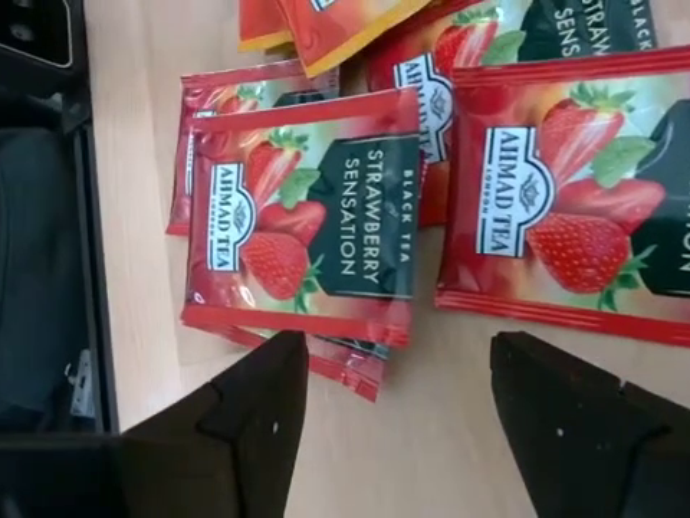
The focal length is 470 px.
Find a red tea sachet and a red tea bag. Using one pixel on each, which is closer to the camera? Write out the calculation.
Red tea sachet: at (631, 199), depth ≈ 10.4 cm
Red tea bag: at (270, 85), depth ≈ 16.2 cm
Comparison: 10.4 < 16.2
Answer: red tea sachet
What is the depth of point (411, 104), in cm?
11.5
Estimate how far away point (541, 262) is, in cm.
11.3
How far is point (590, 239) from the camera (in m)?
0.11
